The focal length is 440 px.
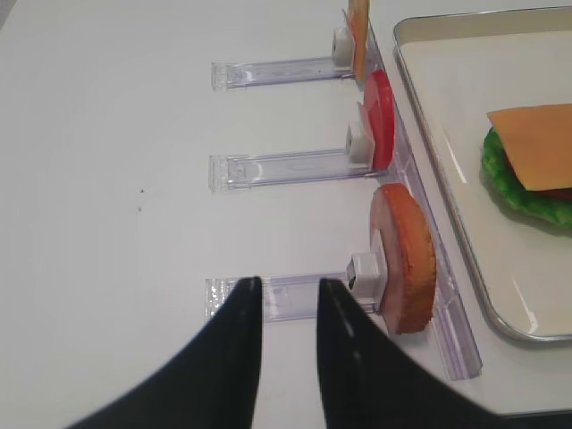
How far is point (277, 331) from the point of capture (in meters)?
0.316

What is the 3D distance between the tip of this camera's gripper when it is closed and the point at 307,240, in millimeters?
238

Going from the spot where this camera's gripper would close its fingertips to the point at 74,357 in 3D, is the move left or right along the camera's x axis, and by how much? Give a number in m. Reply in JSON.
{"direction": "left", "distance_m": 0.155}

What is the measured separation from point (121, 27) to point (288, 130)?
0.924 ft

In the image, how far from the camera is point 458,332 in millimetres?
295

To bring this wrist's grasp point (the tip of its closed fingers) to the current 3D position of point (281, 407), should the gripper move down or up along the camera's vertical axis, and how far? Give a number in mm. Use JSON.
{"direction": "down", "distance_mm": 110}

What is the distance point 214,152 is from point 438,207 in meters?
0.212

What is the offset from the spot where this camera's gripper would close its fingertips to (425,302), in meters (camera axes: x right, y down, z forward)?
(0.078, 0.034, 0.130)

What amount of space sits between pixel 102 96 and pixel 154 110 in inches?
2.61

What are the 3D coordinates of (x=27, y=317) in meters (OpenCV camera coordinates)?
(-0.201, 0.095, 0.341)

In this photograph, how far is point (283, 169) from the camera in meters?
0.405

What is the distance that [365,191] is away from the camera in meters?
0.380

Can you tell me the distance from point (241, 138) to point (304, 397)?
0.799ft

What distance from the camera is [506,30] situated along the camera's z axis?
1.572 feet

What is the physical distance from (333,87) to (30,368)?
0.366 m

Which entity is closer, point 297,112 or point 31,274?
point 31,274

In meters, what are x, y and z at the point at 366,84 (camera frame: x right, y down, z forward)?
(0.068, -0.093, 0.373)

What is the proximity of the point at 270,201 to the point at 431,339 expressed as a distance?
0.553ft

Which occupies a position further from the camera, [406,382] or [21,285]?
[21,285]

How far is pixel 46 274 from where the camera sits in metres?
0.361

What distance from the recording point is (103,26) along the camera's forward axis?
55.7 centimetres

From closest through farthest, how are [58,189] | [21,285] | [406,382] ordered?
[406,382], [21,285], [58,189]

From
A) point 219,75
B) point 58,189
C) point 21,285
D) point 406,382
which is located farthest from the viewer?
point 219,75

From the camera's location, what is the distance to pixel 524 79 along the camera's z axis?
43.9cm

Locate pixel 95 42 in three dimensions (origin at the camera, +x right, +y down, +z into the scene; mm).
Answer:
(-234, -185, 538)

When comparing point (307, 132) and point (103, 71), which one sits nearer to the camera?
point (307, 132)

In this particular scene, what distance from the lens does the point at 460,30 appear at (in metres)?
0.481
